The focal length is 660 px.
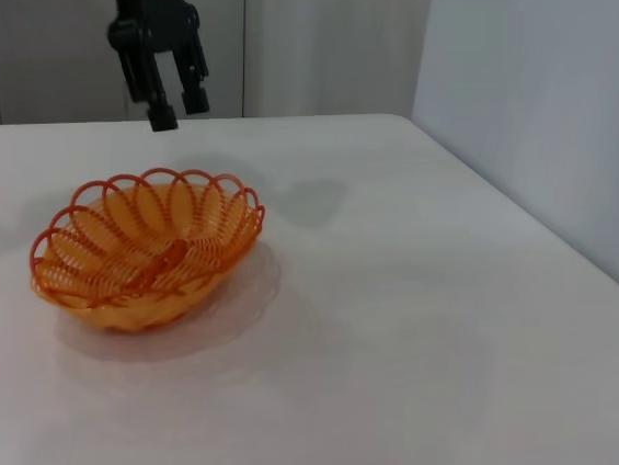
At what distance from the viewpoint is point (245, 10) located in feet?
6.682

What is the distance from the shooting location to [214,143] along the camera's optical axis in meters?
0.748

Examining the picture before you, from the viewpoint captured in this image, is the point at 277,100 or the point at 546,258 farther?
the point at 277,100

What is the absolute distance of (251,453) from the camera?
37.0 centimetres

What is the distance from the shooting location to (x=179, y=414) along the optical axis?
1.278 ft

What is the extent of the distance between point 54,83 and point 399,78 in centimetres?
110.0

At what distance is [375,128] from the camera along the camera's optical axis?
0.844 m

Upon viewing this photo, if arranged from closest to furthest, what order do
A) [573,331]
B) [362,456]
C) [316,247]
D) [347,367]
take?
[362,456] → [347,367] → [573,331] → [316,247]

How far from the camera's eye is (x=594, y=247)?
0.599 m

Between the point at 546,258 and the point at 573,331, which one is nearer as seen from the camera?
the point at 573,331

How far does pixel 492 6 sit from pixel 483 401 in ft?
1.492

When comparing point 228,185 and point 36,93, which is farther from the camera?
point 36,93

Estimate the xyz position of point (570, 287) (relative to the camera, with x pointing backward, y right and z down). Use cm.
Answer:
(-56.0, 21.8, 4.6)

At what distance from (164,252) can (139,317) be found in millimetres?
102

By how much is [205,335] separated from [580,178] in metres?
0.371

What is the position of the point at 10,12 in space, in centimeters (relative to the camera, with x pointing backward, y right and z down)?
(-171.1, -76.3, -56.1)

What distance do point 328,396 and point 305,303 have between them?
9.8cm

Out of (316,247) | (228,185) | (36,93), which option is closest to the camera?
(316,247)

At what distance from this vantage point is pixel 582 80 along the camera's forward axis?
1.952ft

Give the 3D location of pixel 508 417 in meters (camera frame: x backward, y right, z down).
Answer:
(-0.417, 0.125, 0.116)

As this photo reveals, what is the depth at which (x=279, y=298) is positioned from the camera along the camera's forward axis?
0.501 m

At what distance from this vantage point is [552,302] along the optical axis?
539 millimetres

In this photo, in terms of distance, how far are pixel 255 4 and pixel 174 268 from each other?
1586mm
